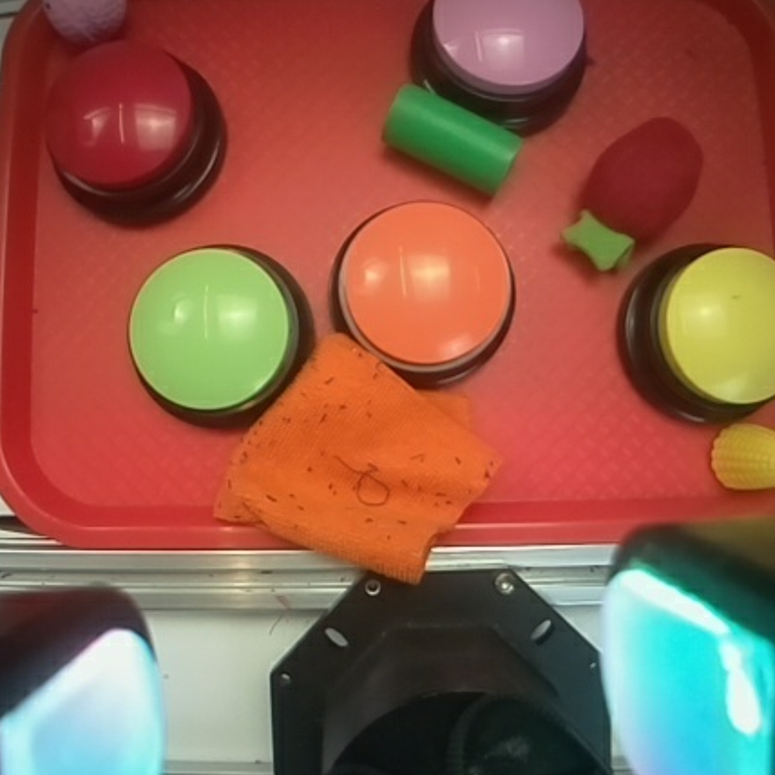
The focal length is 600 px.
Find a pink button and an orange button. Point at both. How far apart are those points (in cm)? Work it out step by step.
Pink button: pixel (506, 24), depth ≈ 26.5 cm
Orange button: pixel (426, 283), depth ≈ 26.9 cm
Difference across the image ≈ 12.5 cm
Depth difference = 26.9 - 26.5 = 0.4 cm
Total distance = sqrt(difference across the image^2 + depth difference^2) = sqrt(12.5^2 + 0.4^2) = 12.5 cm
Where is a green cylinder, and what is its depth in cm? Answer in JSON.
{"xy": [453, 138], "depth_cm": 27.3}
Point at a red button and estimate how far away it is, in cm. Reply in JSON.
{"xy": [120, 116], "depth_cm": 26.9}
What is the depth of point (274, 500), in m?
0.27
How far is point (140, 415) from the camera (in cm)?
29.3
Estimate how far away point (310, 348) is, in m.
0.29
